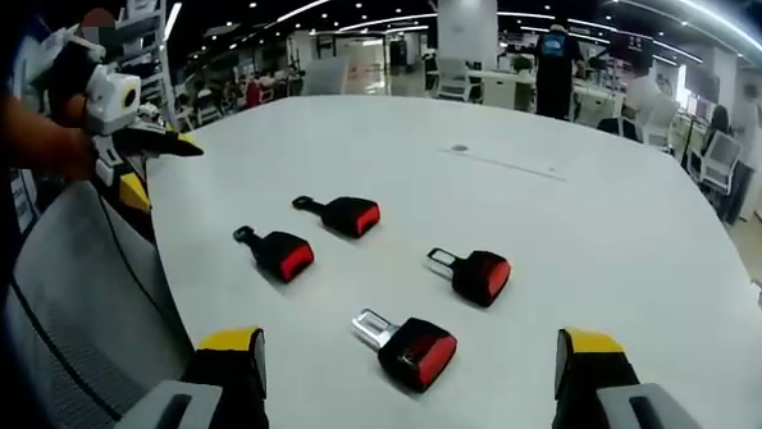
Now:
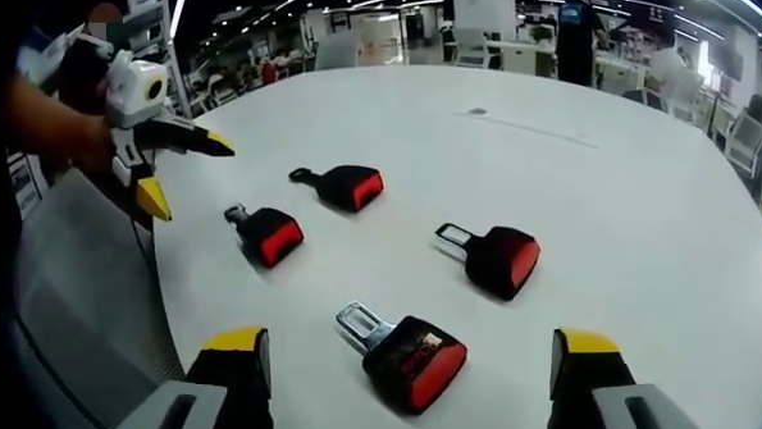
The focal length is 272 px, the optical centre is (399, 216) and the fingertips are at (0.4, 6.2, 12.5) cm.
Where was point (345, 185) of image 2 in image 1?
[349, 214]
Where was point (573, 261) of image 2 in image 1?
[540, 278]
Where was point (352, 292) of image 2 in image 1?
[362, 301]
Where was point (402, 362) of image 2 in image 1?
[410, 349]
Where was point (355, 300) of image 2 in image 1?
[367, 306]
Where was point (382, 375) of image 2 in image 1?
[392, 363]
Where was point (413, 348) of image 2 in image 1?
[417, 339]
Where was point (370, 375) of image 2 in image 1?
[382, 364]
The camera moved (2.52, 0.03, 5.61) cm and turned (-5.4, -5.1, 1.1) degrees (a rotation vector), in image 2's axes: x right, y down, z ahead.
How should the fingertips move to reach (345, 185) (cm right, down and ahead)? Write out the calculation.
In image 1: (349, 214)
Lens distortion: small
With the camera's turn undone = (349, 214) rotated by (5.4, 5.1, -1.1) degrees = (373, 189)
Disparity in x = 373 - 345 = 28 px
Pixels from centre = 373 - 399 = -26 px
Depth = (focal length · move right - pixels from centre · move ahead) / disparity = (272 · 2.52 - (-26) · 5.61) / 28 = (685.44 - (-145.86)) / 28 = 831.3 / 28 = 29.7 cm
Right of the camera ≈ -6.0 cm
Down from the camera ≈ -3.5 cm
From the fingertips = (right, down, depth) - fingertips = (-6.0, -3.5, 29.7) - (0.4, 6.2, 12.5) = (-6.4, -9.7, 17.2) cm
If I closed now, would that point be between the fingertips? no
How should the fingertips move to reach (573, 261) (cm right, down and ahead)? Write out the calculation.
In image 1: (540, 278)
Lens distortion: too large to triangulate
Depth ≈ 20.8 cm
Right of the camera ≈ 15.8 cm
Down from the camera ≈ 4.2 cm
From the fingertips = (right, down, depth) - fingertips = (15.8, 4.2, 20.8) - (0.4, 6.2, 12.5) = (15.4, -2.0, 8.3) cm
If I closed now, would that point be between the fingertips? no
